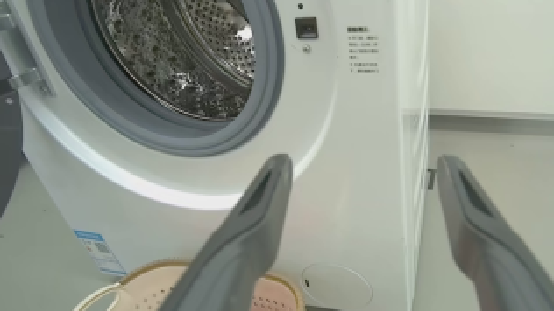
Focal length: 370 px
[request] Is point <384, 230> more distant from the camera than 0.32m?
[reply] yes
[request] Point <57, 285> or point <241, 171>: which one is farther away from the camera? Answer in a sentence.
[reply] Point <57, 285> is farther.
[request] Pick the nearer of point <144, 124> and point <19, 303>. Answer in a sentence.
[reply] Point <144, 124> is closer.
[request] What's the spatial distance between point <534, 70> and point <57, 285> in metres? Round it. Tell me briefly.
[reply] Just about 1.15m.
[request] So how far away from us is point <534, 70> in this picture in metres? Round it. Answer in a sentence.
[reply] Its depth is about 0.80m.
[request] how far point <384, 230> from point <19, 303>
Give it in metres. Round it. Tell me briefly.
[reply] approx 0.73m
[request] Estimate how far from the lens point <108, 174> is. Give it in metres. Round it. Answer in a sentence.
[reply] The depth is 0.59m.
